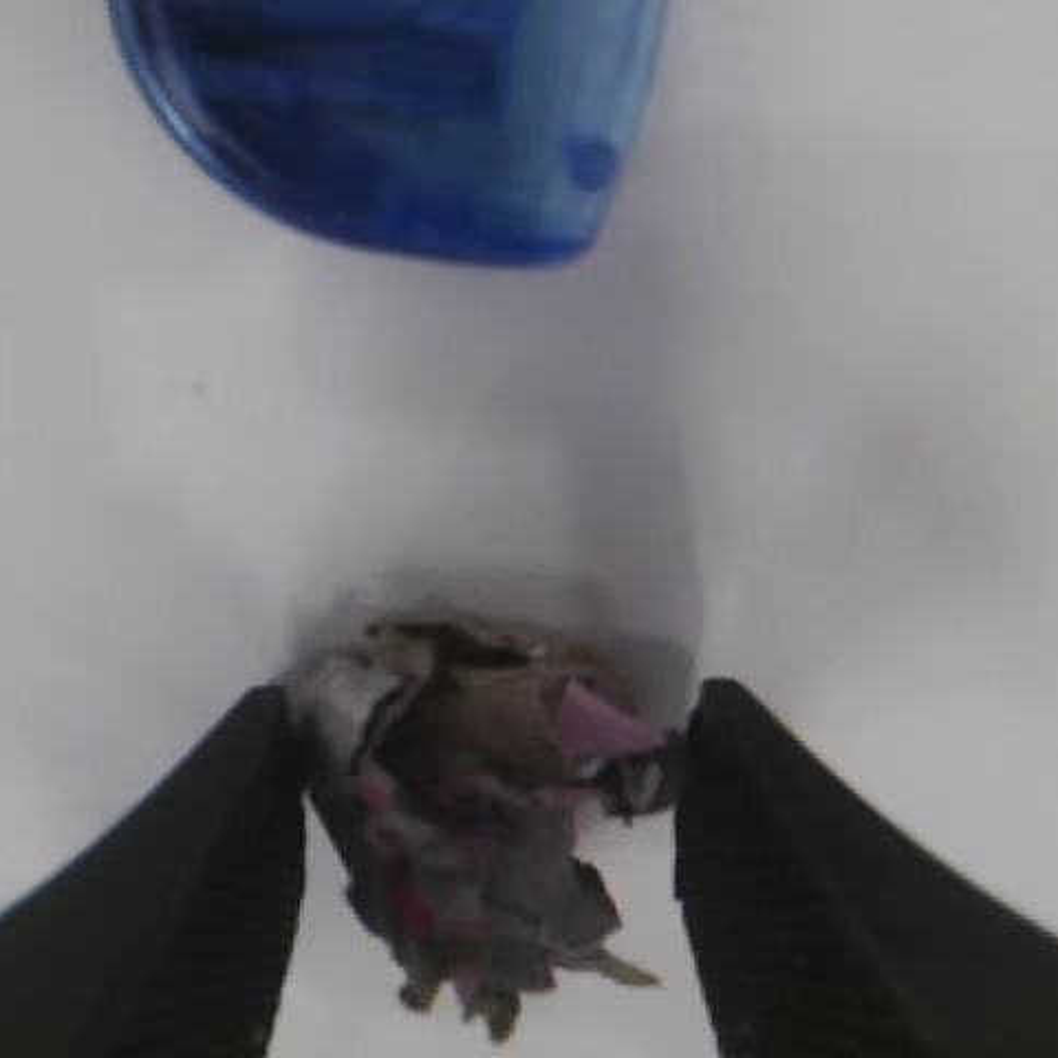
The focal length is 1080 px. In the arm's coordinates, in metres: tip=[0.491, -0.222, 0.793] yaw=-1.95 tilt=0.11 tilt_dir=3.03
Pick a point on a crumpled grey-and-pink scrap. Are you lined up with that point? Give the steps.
Crumpled grey-and-pink scrap: at (490, 851)
Going straight down, the gripper lands at: (485, 713)
Gap right in the picture: about -0.001 m
Gap up in the picture: about 0.003 m
Picture right, in the arm's axes = (cos(yaw), sin(yaw)) = (cos(-1.95), sin(-1.95)) = (-0.370, -0.929)
Picture up, in the arm's axes = (-sin(yaw), cos(yaw)) = (0.929, -0.370)
Move = gap right * picture right + gap up * picture up = -0.001 * (-0.370, -0.929) + 0.003 * (0.929, -0.370) = (0.003, 0.000) m
Target = tip + move = (0.491, -0.222) + (0.003, 0.000) = (0.494, -0.222) m
Length of the move = sqrt(0.003^2 + 0.000^2) = 0.003 m
Lined up (within 0.02 m)? 0.003 < 0.02, so yes
